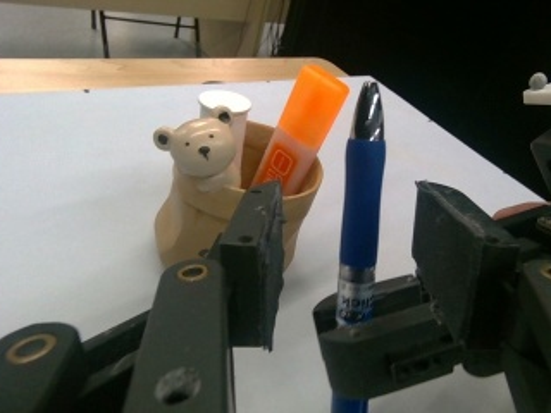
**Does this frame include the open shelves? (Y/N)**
N.

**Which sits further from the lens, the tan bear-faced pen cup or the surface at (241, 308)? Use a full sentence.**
Of the surface at (241, 308) and the tan bear-faced pen cup, the more remote from the camera is the tan bear-faced pen cup.

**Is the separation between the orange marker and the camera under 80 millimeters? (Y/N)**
N.

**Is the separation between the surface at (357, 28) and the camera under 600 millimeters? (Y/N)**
N.

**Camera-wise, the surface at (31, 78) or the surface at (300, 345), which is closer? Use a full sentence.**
Comparing how far the surface at (31, 78) and the surface at (300, 345) are from the camera, the nearer is the surface at (300, 345).

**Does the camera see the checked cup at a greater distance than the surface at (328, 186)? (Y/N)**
I can't answer that: there isn't a checked cup in the photo.

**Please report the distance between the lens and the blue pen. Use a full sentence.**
The blue pen has a depth from the camera of 94 millimeters.

